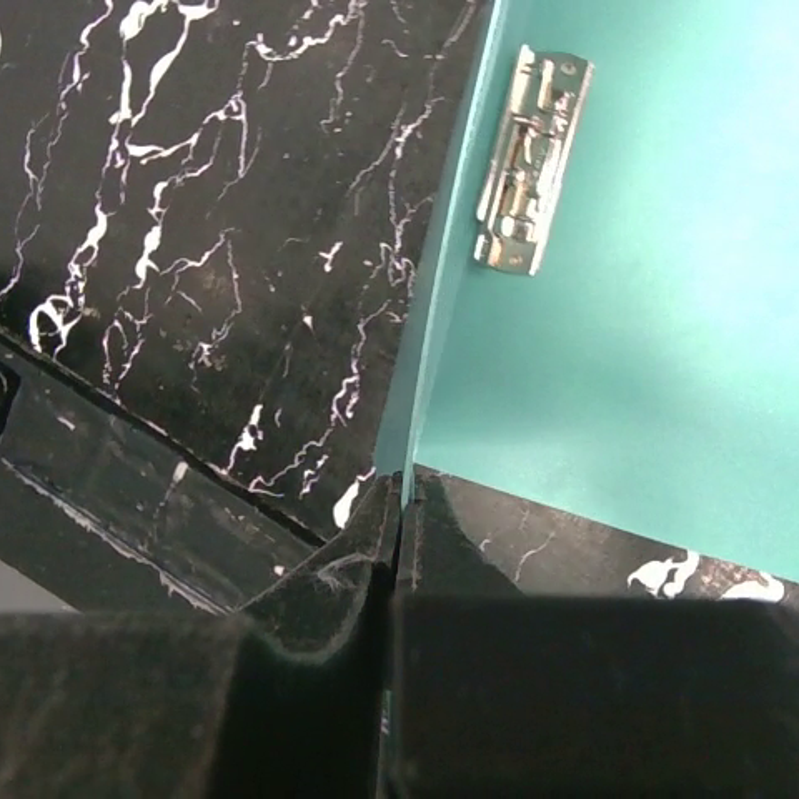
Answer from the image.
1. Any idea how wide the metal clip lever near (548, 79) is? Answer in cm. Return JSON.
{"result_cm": 3.2}
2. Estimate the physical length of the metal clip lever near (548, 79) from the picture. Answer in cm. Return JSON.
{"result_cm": 9.9}
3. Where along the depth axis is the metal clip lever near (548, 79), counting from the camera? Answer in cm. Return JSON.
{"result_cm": 32.3}
